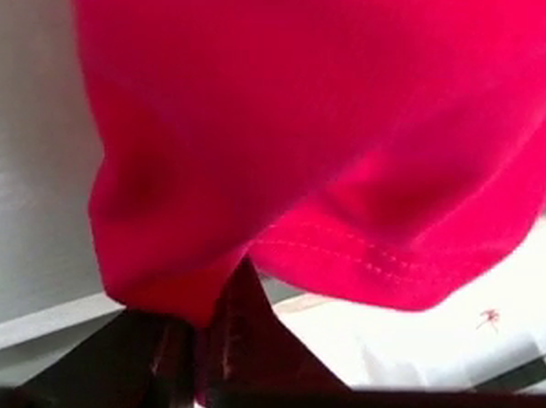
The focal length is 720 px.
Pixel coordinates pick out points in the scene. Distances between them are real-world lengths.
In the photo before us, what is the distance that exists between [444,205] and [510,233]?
0.034 metres

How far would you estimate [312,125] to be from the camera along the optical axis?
9.2cm

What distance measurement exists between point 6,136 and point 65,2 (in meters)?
0.024

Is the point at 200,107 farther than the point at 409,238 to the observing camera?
No

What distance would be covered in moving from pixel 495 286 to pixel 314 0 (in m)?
0.221

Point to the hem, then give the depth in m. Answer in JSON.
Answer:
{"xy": [369, 266], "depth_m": 0.142}

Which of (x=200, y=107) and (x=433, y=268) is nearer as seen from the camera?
(x=200, y=107)

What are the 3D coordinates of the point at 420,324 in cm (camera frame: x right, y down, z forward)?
(5.7, 4.6, 28.2)

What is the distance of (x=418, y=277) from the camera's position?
0.486 ft

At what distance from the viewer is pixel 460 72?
93mm

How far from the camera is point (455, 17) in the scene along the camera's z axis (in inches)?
3.42

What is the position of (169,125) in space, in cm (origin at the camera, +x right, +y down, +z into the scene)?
(-1.3, -1.0, 9.0)

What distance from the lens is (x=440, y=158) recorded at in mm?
114

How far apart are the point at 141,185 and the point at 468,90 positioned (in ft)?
0.151

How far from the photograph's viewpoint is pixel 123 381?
0.264 ft

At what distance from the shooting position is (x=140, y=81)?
83 millimetres

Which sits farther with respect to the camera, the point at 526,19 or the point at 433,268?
the point at 433,268

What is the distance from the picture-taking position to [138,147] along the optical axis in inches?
3.71
